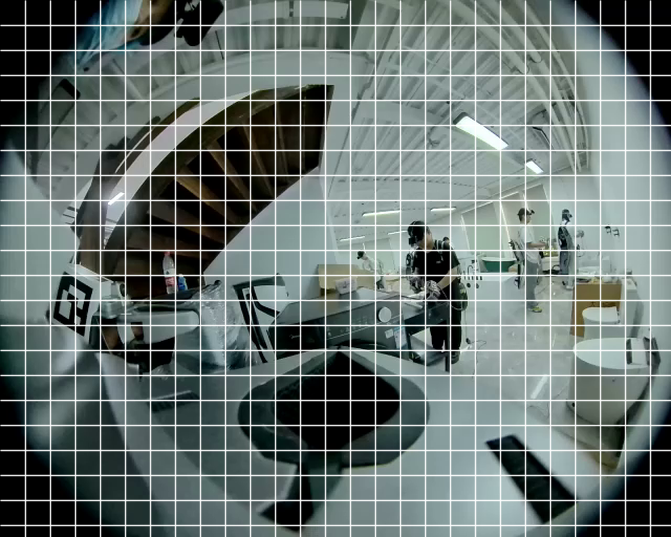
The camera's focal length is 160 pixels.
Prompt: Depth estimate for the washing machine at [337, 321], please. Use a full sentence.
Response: Seen from the camera, the washing machine at [337, 321] lies at a depth of 0.63 m.

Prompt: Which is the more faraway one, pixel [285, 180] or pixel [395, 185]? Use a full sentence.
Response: Ranking pixel [285, 180] and pixel [395, 185] by depth, the farther comes out as pixel [395, 185].

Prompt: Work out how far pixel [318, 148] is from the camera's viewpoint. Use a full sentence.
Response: The image puts pixel [318, 148] at a depth of 1.74 m.

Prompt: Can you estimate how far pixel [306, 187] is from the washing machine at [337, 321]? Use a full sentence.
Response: The 3D distance between the washing machine at [337, 321] and pixel [306, 187] comes to 2.02 m.

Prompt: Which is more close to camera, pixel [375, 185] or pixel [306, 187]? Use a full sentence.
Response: In the comparison between pixel [375, 185] and pixel [306, 187], the closer to the camera is pixel [306, 187].

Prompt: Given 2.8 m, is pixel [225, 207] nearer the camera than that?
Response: Yes

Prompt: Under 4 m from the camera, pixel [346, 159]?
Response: Yes

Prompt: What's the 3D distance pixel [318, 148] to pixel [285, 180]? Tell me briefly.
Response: Straight-line distance, pixel [318, 148] to pixel [285, 180]: 0.60 m.

